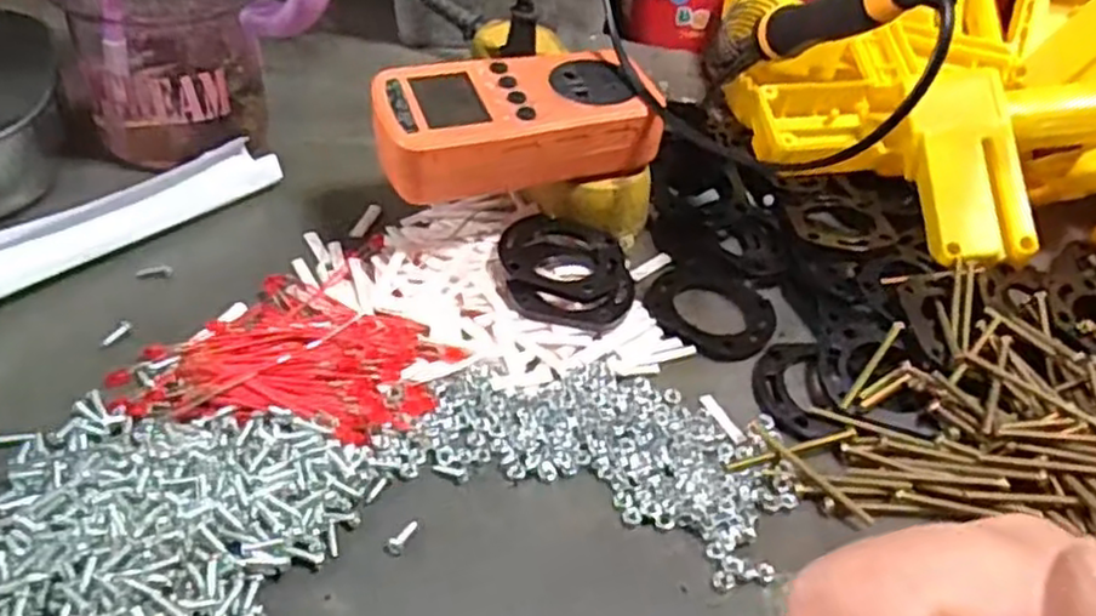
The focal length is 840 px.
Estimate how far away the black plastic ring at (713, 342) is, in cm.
38.6
